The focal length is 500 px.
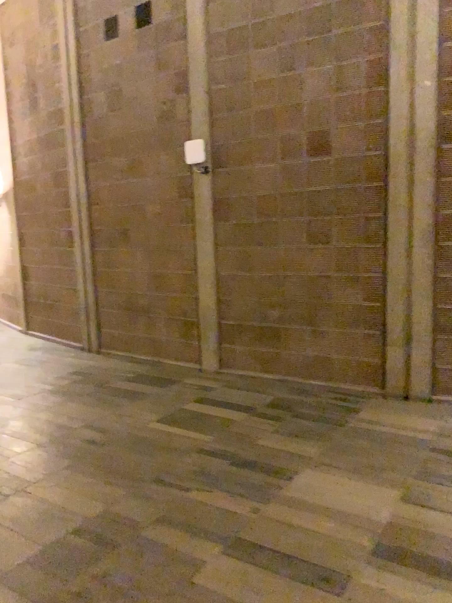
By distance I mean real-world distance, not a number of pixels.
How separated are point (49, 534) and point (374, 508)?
1682 millimetres

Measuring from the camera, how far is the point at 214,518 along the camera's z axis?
2615 mm

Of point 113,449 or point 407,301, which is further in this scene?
point 407,301

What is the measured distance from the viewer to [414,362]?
13.8ft

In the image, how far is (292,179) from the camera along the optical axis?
4.54 meters

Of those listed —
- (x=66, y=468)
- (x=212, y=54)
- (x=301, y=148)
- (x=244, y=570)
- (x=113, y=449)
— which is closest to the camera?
(x=244, y=570)

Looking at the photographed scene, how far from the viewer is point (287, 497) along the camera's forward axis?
110 inches

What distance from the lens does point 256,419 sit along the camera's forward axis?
3961mm

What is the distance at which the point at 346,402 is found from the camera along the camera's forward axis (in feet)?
13.9

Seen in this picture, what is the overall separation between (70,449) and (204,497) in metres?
1.17

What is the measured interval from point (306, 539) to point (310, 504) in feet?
1.05

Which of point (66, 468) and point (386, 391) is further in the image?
point (386, 391)

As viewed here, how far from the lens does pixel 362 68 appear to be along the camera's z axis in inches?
162

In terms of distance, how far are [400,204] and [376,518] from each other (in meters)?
2.52

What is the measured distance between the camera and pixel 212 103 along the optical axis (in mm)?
4840

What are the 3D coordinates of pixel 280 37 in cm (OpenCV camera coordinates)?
(49, -228, 443)

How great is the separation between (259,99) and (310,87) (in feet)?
1.64

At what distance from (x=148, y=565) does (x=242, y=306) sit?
2991 mm

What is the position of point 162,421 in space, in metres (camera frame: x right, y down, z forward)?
(-0.50, 1.01, 3.97)

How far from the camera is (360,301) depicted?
438 cm

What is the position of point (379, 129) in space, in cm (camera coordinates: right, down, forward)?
(127, -136, 412)

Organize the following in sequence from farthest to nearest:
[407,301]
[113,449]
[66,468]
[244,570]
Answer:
[407,301]
[113,449]
[66,468]
[244,570]
